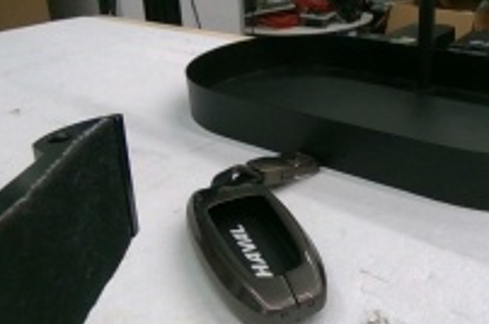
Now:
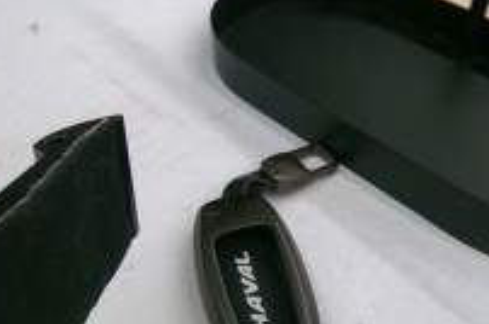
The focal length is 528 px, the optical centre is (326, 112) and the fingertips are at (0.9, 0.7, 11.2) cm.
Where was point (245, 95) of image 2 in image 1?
[224, 131]
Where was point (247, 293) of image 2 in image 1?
[245, 251]
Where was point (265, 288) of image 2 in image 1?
[262, 244]
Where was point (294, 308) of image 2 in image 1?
[293, 243]
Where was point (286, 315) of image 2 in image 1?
[287, 253]
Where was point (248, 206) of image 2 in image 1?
[237, 186]
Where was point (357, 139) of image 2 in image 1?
[335, 143]
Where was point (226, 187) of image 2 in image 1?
[214, 178]
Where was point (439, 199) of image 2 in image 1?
[419, 165]
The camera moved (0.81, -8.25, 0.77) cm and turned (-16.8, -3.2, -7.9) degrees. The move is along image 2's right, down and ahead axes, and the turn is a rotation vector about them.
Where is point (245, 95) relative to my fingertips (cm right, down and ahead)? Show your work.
Same point in image 1: (224, 131)
Lens distortion: small
Without the rotation = (224, 131) rotated by (16.8, 3.2, 7.9) degrees = (260, -39)
Parallax in y = -39 - 95 = -134 px
Pixels from centre = -39 - 112 = -151 px
Depth = (focal length * move down - pixels from centre * move ahead) / parallax = (528 * (-8.25) - (-151) * 0.77) / (-134) = (-4356 - (-116.27)) / (-134) = -4239.73 / (-134) = 31.6 cm
Right of the camera = (x - centre x) * depth / focal length = (245 - 326) * 31.6 / 528 = -4.8 cm
Down from the camera = (y - centre y) * depth / focal length = (95 - 112) * 31.6 / 528 = -1.0 cm
Offset = (right, down, depth) - fingertips = (-4.8, -1.0, 31.6) - (0.9, 0.7, 11.2) = (-5.7, -1.7, 20.4) cm
Between the fingers? no
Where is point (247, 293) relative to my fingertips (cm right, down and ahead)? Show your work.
Same point in image 1: (245, 251)
Lens distortion: small
Without the rotation = (245, 251) rotated by (16.8, 3.2, 7.9) degrees = (270, 83)
Parallax in y = 83 - 293 = -210 px
Pixels from centre = 83 - 112 = -29 px
Depth = (focal length * move down - pixels from centre * move ahead) / parallax = (528 * (-8.25) - (-29) * 0.77) / (-210) = (-4356 - (-22.33)) / (-210) = -4333.67 / (-210) = 20.6 cm
Right of the camera = (x - centre x) * depth / focal length = (247 - 326) * 20.6 / 528 = -3.1 cm
Down from the camera = (y - centre y) * depth / focal length = (293 - 112) * 20.6 / 528 = 7.1 cm
Offset = (right, down, depth) - fingertips = (-3.1, 7.1, 20.6) - (0.9, 0.7, 11.2) = (-4.0, 6.4, 9.4) cm
Between the fingers? no
